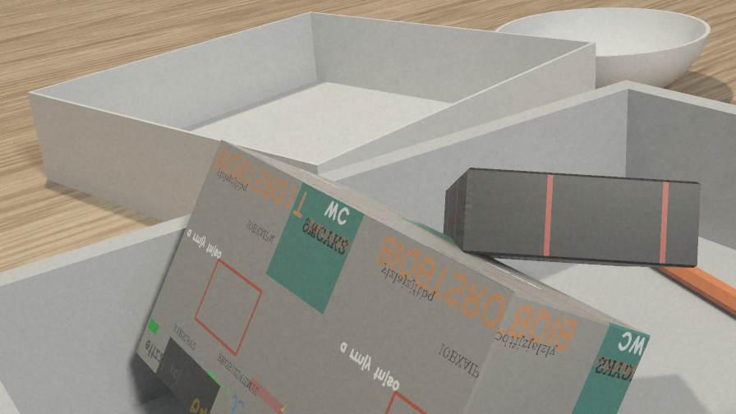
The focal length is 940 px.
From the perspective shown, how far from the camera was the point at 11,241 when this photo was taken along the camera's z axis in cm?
57.8

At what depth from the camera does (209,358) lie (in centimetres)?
33.2

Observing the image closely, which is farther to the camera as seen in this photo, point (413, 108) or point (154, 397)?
point (413, 108)

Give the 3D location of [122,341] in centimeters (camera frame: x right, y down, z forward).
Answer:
(-10.0, 5.5, 38.5)

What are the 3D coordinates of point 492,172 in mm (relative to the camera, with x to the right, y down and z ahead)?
(40, -11, 299)

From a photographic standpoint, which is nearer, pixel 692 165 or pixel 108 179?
pixel 692 165

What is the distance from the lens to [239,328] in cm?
32.3

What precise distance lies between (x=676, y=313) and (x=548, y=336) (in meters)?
0.208

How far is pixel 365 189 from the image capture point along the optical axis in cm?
43.3

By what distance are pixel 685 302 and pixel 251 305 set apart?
0.733ft

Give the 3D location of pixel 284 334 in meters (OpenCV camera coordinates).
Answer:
(-0.027, 0.041, 0.303)

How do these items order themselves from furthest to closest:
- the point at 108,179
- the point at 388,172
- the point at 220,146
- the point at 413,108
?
the point at 413,108 > the point at 108,179 > the point at 388,172 > the point at 220,146

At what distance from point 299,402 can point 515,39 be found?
1.535 feet

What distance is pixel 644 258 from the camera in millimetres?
297

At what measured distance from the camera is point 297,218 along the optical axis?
1.032 feet

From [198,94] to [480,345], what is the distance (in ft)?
1.841

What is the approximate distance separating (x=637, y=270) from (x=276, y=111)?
0.387 meters

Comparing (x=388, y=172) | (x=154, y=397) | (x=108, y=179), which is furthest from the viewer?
(x=108, y=179)

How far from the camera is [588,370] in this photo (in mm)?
262

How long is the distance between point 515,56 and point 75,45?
0.603 meters

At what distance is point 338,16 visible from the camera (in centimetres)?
81.3

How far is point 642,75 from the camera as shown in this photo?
0.688m

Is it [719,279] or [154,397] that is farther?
[719,279]
